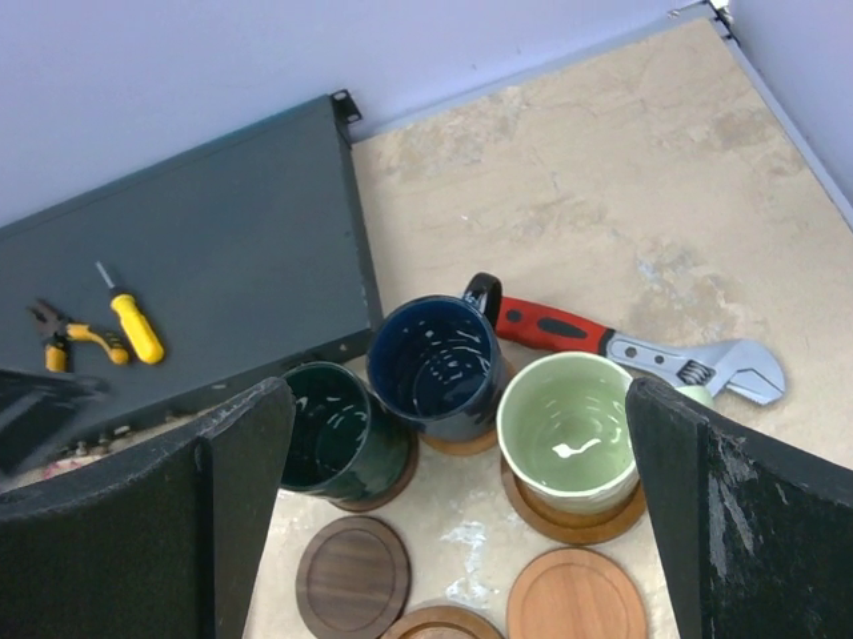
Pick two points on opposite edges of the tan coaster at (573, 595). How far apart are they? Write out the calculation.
True size ~ 8.3 cm
Edge pixels: (511, 593), (639, 593)
Size in the image = 639 - 511 = 128 px
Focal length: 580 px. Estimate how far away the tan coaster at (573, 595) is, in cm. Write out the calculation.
Distance from the camera = focal length * true size / size in the image = 580 * 8.3 / 128 = 37.6 cm
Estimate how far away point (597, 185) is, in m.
0.52
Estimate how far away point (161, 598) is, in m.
0.09
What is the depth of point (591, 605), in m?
0.38
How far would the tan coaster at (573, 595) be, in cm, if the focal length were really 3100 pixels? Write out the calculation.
Distance from the camera = focal length * true size / size in the image = 3100 * 8.3 / 128 = 201.0 cm
